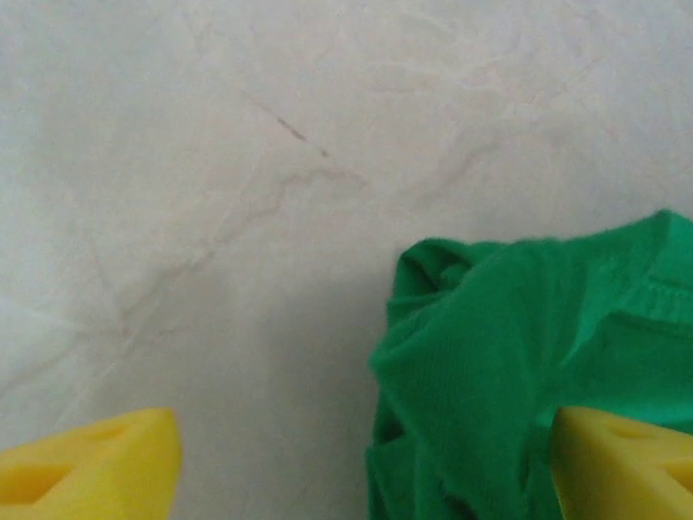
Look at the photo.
Question: Camera distance of point (x=97, y=429), in mm?
Answer: 82 millimeters

Question: Range to point (x=406, y=38), in mm?
Answer: 153 millimeters

Question: In this picture, how far from the camera is point (x=83, y=375), in mm?
Answer: 117 millimeters

